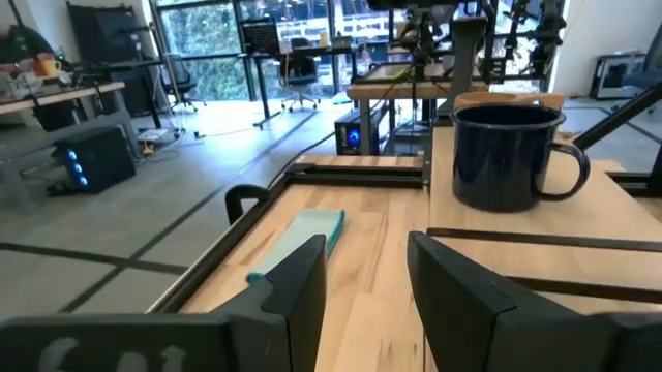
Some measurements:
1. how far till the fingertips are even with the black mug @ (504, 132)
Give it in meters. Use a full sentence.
The approach-axis offset between the TCP and the black mug @ (504, 132) is 0.200 meters.
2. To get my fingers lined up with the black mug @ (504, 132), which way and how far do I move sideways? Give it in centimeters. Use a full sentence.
Centering the tool tip on the black mug @ (504, 132) calls for a sideways translation of 14.0 centimeters right.
